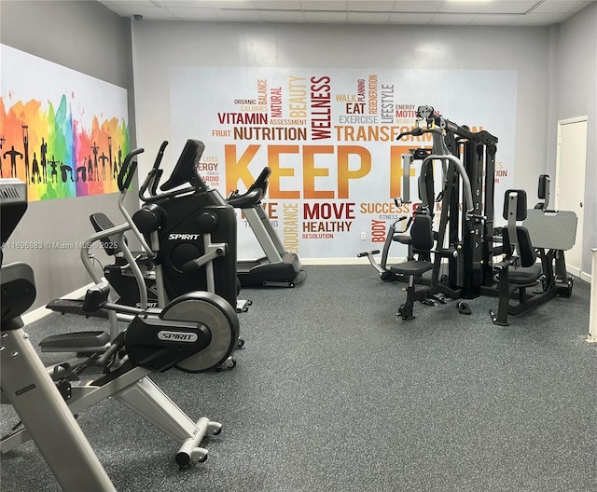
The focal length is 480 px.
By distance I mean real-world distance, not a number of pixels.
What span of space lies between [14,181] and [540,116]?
7.24 metres

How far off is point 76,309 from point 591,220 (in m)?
5.75

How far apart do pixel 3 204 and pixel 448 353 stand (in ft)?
10.2

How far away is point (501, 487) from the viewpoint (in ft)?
6.71

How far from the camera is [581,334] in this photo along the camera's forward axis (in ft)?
13.0

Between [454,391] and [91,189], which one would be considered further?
[91,189]

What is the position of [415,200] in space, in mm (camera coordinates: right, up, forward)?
(1726, 667, 7078)

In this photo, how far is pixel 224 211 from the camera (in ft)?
11.5

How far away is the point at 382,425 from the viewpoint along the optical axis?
258cm

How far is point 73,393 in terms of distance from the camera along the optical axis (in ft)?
7.32

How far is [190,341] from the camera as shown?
2.01 m

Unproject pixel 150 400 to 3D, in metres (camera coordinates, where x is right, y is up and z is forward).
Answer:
(-0.67, -0.70, 2.18)

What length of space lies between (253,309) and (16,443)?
2.82m

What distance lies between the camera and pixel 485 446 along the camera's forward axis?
2.36m

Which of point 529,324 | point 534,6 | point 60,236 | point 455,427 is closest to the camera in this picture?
point 455,427

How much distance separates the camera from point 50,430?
62.7 inches

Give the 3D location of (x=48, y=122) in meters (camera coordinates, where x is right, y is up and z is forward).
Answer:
(-2.47, 1.22, 4.74)

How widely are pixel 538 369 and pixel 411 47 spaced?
508 centimetres

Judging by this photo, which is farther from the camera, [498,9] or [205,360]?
[498,9]

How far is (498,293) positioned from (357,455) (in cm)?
308

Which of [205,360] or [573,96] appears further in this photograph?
[573,96]

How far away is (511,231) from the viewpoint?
427 centimetres

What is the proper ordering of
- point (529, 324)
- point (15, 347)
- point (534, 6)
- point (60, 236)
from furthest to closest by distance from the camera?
1. point (534, 6)
2. point (60, 236)
3. point (529, 324)
4. point (15, 347)
